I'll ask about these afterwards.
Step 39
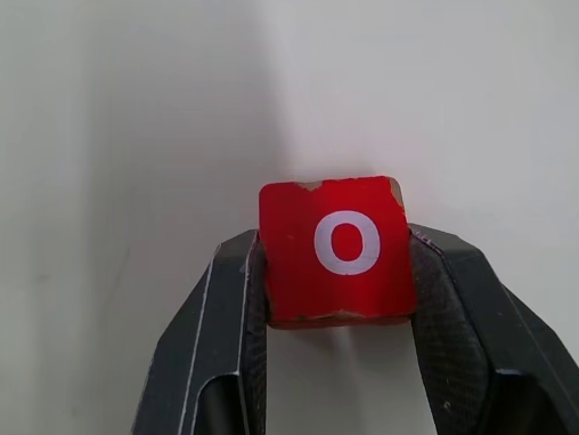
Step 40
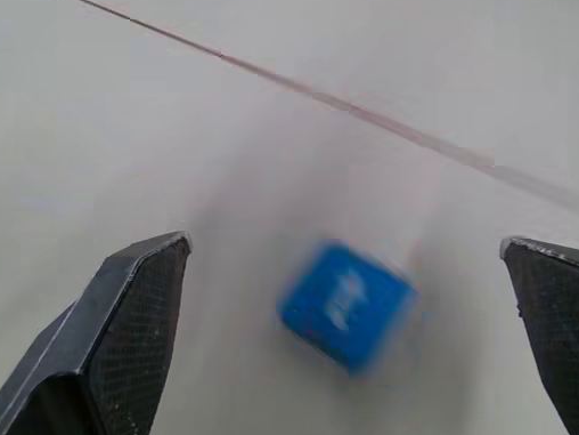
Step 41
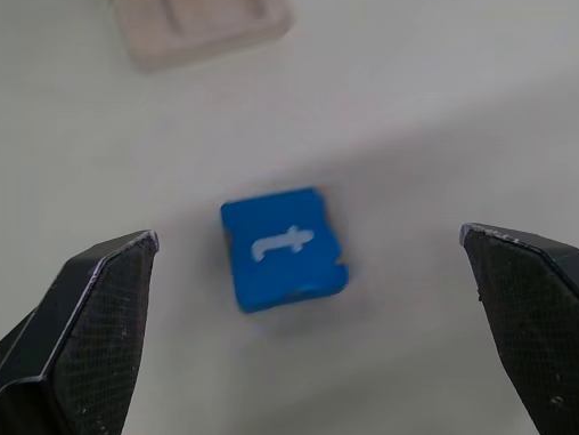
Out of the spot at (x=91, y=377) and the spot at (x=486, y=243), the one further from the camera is the spot at (x=486, y=243).
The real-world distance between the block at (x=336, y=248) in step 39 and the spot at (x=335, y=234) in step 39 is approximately 3 mm.
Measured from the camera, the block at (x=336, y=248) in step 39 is 95 mm away.
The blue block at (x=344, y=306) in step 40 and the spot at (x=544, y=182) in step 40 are 97 mm apart.
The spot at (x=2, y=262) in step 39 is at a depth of 110 mm.
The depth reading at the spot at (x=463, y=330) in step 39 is 66 mm.
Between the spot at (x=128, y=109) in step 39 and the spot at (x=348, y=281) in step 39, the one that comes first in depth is the spot at (x=348, y=281) in step 39.
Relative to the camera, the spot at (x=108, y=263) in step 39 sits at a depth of 110 mm.
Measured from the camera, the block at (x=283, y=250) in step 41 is 122 mm away.
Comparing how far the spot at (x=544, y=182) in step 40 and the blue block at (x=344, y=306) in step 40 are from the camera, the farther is the spot at (x=544, y=182) in step 40.
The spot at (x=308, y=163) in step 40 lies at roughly 170 mm from the camera.
